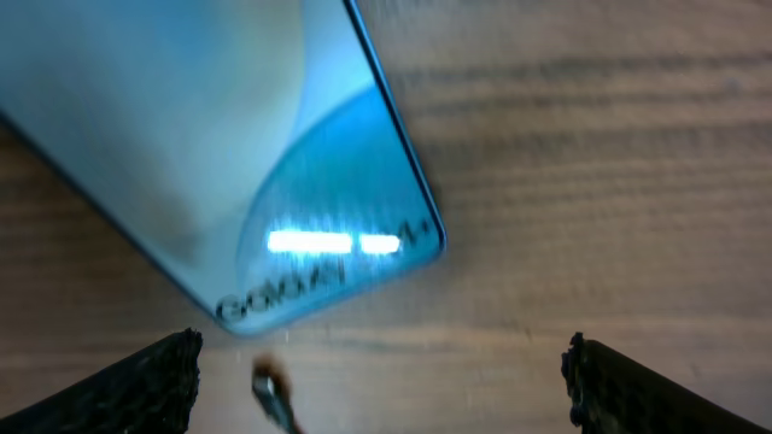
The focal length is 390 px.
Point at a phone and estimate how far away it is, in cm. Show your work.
Location: (205, 109)
Endpoints: (54, 166), (419, 166)
Apparent size = 419 - 54 = 365 px
True size ≈ 8.8 cm
Depth = focal length · true size / apparent size = 390 · 8.8 / 365 = 9.4 cm
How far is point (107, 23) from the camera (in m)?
0.074
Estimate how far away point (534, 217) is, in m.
0.135
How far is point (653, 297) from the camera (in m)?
0.176
